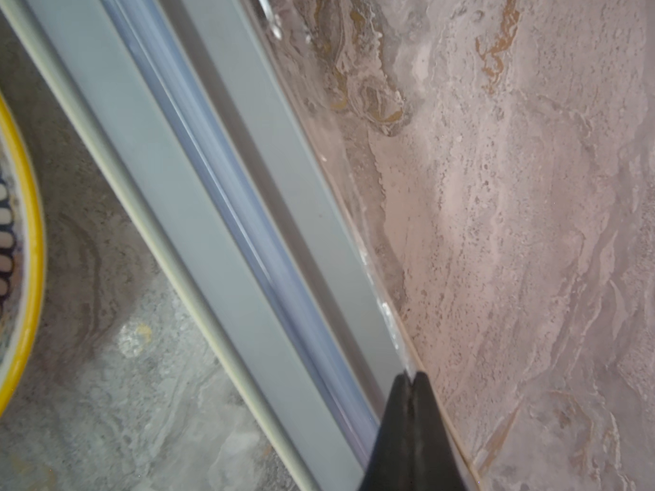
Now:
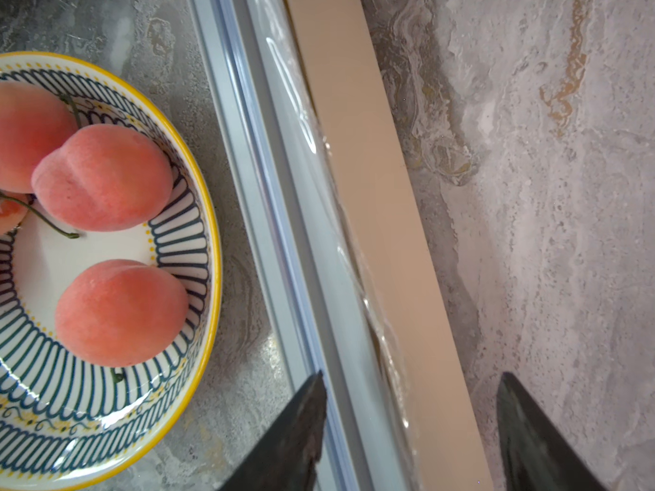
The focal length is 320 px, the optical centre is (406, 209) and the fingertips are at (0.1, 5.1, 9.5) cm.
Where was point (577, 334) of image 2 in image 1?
[492, 288]
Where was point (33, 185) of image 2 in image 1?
out of view
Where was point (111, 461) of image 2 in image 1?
out of view
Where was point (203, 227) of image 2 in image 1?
out of view
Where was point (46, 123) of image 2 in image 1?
out of view
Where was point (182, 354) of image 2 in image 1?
out of view
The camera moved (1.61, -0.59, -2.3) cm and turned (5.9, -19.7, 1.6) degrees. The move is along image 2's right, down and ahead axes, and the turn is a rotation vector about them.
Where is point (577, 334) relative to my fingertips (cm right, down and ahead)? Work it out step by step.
In image 1: (492, 288)
Lens distortion: small
Corrected for the turn = (492, 288) rotated by (-5.9, 19.7, -1.6) degrees = (637, 338)
Shift in x = 637 − 577 = 60 px
Pixels from centre = 637 − 406 = 231 px
Depth = (focal length × move right − pixels from centre × move ahead) / shift = (320 × 1.61 − 231 × (-2.3)) / 60 = (515.2 − (-531.3)) / 60 = 1046.5 / 60 = 17.4 cm
Right of the camera ≈ 9.2 cm
Down from the camera ≈ 6.4 cm
Offset = (right, down, depth) − fingertips = (9.2, 6.4, 17.4) − (0.1, 5.1, 9.5) = (9.1, 1.3, 7.9) cm
Is that point where the fingertips would close? no
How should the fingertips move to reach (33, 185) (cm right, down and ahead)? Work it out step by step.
In image 1: out of view, so can't triangulate
Depth ≈ 14.0 cm
Right of the camera = (x − centre x) × depth / focal length = (33 − 406) × 14.0 / 320 = -16.3 cm
Down from the camera = (y − centre y) × depth / focal length = (185 − 209) × 14.0 / 320 = -1.1 cm
Offset = (right, down, depth) − fingertips = (-16.3, -1.1, 14.0) − (0.1, 5.1, 9.5) = (-16.4, -6.2, 4.5) cm
Is that point where the fingertips would close? no
